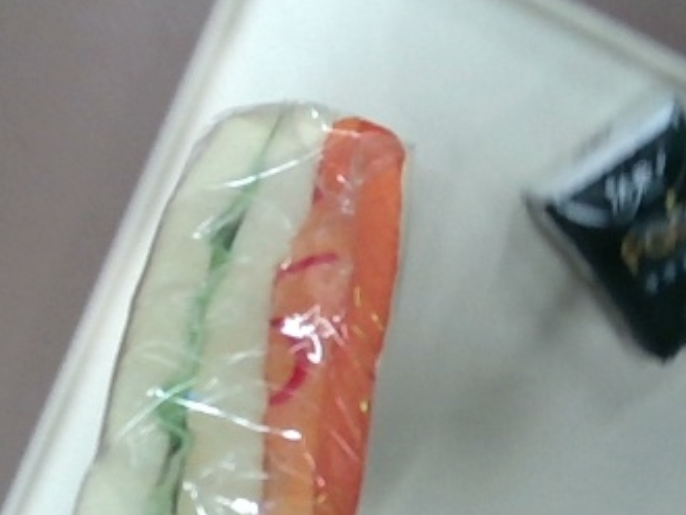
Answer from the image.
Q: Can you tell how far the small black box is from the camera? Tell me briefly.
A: Along the camera's viewing axis, the small black box is 26.8cm out.
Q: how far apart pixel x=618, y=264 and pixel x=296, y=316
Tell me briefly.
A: Taking depth into account, pixel x=618, y=264 and pixel x=296, y=316 are 16.3cm apart.
